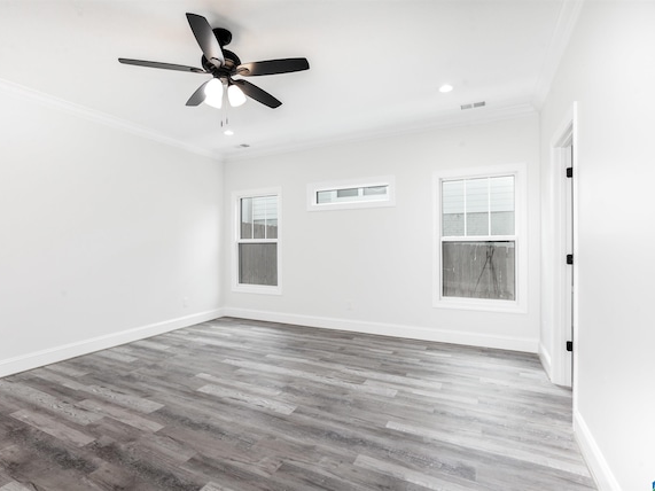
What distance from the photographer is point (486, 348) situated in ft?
13.5

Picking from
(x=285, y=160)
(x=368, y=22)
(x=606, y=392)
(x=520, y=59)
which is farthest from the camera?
(x=285, y=160)

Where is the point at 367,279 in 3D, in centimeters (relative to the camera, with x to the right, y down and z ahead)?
(55, 47, 481)

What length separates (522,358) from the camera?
375 cm

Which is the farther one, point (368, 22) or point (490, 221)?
point (490, 221)

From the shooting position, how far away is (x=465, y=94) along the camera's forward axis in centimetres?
363

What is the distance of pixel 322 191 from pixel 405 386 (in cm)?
309

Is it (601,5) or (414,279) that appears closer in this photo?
(601,5)

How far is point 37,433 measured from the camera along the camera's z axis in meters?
2.21

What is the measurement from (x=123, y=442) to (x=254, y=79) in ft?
10.1

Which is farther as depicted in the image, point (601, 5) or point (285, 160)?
point (285, 160)

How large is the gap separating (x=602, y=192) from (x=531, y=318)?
2.57 m

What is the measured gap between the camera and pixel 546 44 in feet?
8.95

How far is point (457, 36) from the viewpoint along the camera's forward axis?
2.61m

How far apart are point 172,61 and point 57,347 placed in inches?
126

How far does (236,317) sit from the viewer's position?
19.0ft

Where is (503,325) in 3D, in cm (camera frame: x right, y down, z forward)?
(206, 94, 412)

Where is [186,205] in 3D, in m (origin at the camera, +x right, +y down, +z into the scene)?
(-2.20, -0.61, 5.22)

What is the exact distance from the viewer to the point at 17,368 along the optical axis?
10.6ft

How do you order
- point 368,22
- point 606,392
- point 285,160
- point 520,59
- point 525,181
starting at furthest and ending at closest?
point 285,160
point 525,181
point 520,59
point 368,22
point 606,392

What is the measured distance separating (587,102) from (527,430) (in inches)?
82.6

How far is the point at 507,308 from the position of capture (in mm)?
4116

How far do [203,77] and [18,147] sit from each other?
2.01m
